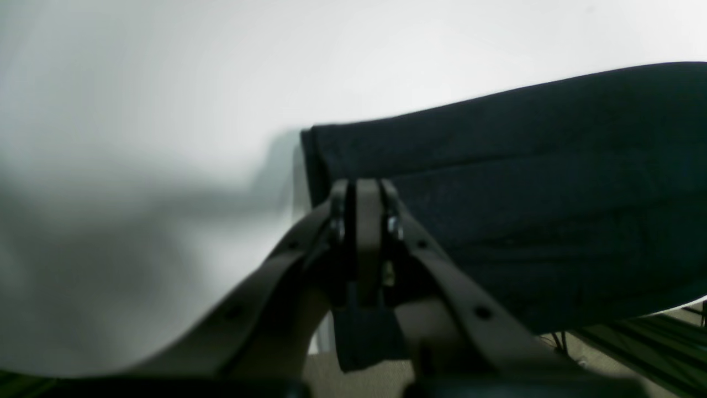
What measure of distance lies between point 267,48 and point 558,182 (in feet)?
0.769

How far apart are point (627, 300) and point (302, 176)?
0.264 meters

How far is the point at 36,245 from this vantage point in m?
0.220

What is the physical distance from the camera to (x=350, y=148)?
0.735ft

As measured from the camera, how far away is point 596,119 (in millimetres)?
233

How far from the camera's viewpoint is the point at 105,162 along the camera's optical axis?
0.721 ft

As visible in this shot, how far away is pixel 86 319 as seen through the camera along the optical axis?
22.2cm

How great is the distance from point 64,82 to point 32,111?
33 mm

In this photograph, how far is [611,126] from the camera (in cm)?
23.1

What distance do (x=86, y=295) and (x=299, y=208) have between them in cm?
17.2

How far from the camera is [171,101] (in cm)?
22.0

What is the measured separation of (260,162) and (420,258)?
177mm

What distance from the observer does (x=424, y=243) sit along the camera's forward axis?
0.089 metres

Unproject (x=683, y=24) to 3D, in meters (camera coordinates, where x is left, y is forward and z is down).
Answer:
(-0.260, 0.233, -0.143)

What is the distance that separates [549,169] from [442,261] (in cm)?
18.4

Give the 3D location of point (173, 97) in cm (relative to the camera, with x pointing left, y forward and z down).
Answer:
(13.7, 22.0, -7.7)

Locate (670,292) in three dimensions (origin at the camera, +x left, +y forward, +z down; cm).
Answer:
(-24.8, 23.4, 7.1)

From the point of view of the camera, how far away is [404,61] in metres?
0.226
